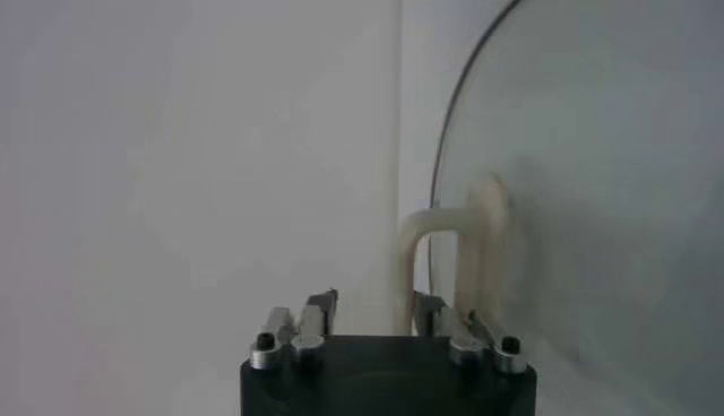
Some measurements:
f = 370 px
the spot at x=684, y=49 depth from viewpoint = 10 centimetres
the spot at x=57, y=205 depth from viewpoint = 41 centimetres
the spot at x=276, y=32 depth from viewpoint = 40 centimetres
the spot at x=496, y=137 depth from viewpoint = 20 centimetres
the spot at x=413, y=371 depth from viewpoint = 14 centimetres
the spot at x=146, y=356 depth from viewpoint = 47 centimetres
